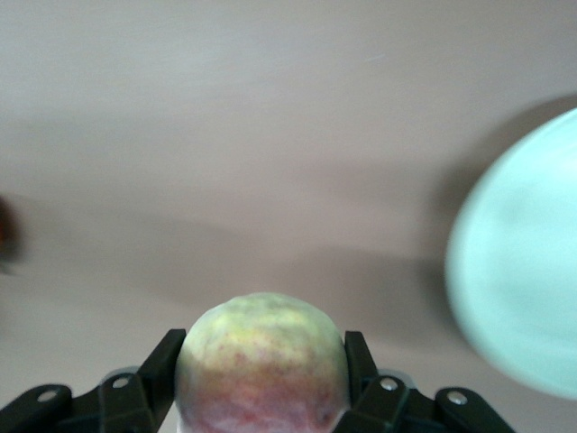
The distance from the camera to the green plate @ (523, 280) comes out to 26.7 cm.
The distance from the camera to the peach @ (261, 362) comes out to 12.3 cm.
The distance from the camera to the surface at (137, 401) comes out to 10.1 cm.
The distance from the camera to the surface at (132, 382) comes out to 11.1 cm.
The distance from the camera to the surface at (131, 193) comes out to 31.1 cm.
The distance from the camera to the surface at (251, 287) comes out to 31.6 cm.
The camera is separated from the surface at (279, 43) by 25.8 cm.
